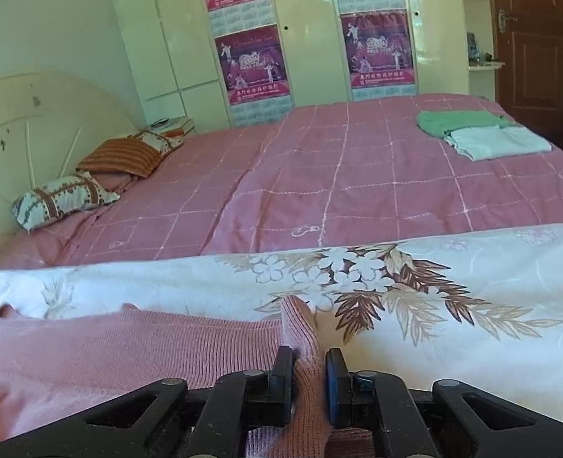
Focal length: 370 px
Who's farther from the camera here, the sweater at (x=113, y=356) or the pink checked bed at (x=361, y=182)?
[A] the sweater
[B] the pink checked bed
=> B
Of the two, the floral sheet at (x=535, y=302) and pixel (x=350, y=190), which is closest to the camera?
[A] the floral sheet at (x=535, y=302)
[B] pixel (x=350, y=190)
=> A
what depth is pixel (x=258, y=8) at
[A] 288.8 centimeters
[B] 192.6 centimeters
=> B
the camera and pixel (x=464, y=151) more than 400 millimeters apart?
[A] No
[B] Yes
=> B
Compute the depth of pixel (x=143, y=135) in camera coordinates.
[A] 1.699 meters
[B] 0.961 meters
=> A
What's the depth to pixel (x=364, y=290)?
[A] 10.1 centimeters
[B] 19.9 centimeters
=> B
